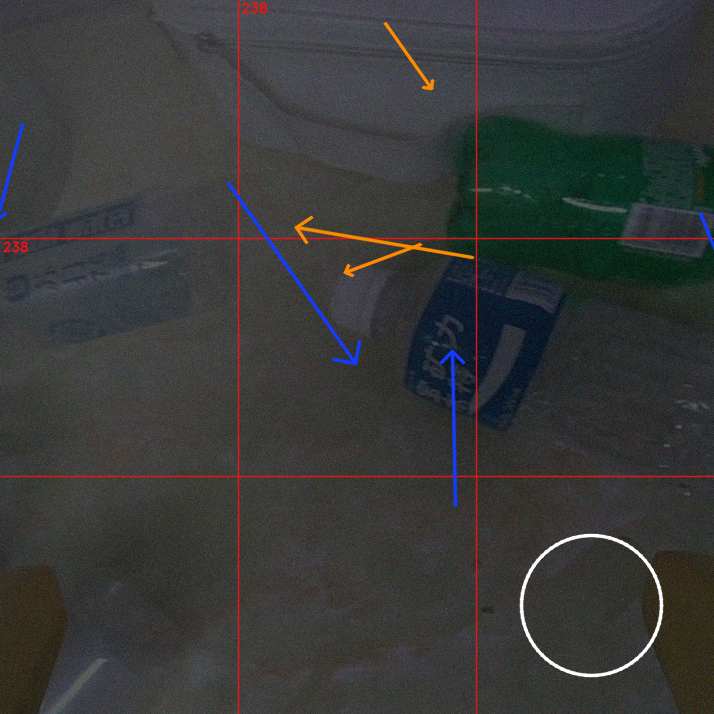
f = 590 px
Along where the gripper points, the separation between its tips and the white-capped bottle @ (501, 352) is 12.2 cm.
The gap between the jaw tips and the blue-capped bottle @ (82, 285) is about 23.4 cm.
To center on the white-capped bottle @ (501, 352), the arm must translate right.
